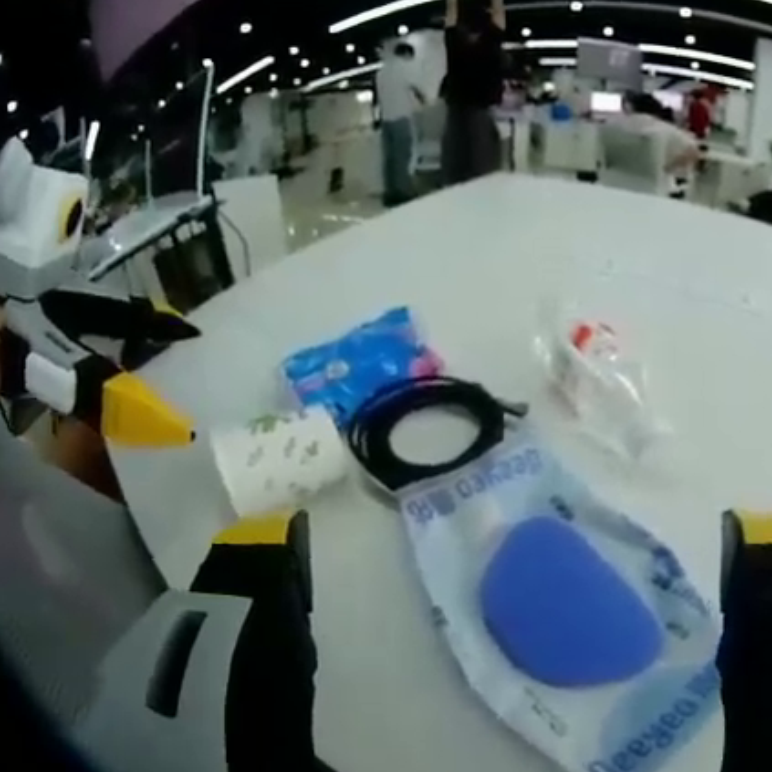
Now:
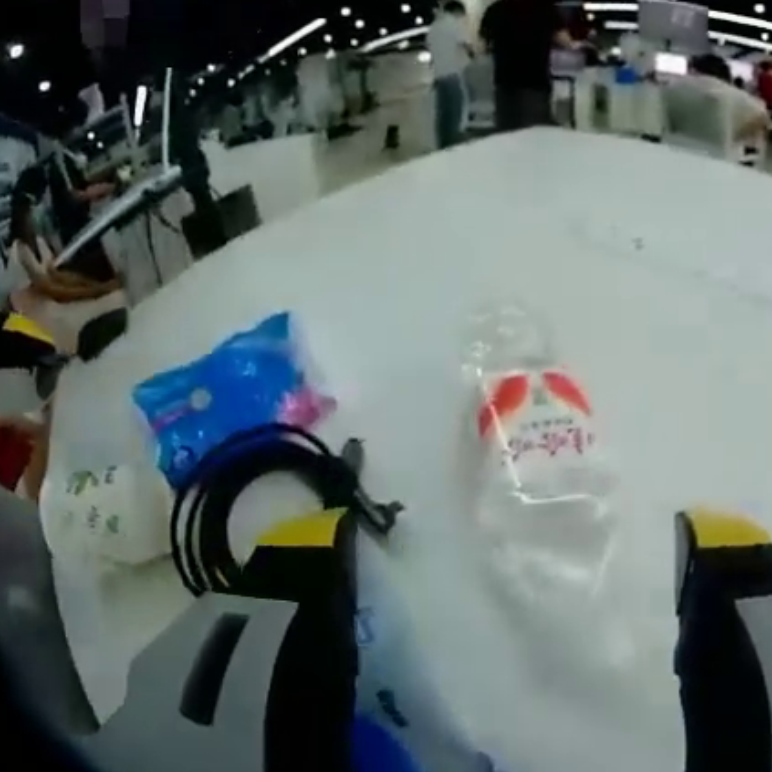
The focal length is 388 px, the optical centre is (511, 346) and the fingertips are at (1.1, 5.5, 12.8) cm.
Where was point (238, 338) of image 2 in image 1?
[365, 326]
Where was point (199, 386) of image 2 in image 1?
[337, 359]
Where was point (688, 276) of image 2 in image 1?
[651, 288]
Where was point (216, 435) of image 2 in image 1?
[362, 391]
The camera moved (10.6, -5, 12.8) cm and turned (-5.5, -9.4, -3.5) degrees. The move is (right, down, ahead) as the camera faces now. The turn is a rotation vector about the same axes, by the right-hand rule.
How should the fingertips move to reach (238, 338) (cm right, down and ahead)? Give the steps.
Match in image 1: (365, 326)
Lens distortion: too large to triangulate
Depth by eye ≈ 20.7 cm
Right of the camera ≈ -17.8 cm
Down from the camera ≈ -0.5 cm
Offset = (right, down, depth) − fingertips = (-17.8, -0.5, 20.7) − (1.1, 5.5, 12.8) = (-18.9, -6.0, 7.9) cm
Between the fingers? no
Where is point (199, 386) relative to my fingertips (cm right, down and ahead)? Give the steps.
Match in image 1: (337, 359)
Lens distortion: too large to triangulate
Depth by eye ≈ 18.8 cm
Right of the camera ≈ -20.0 cm
Down from the camera ≈ 2.6 cm
Offset = (right, down, depth) − fingertips = (-20.0, 2.6, 18.8) − (1.1, 5.5, 12.8) = (-21.1, -2.9, 6.0) cm
Between the fingers? no
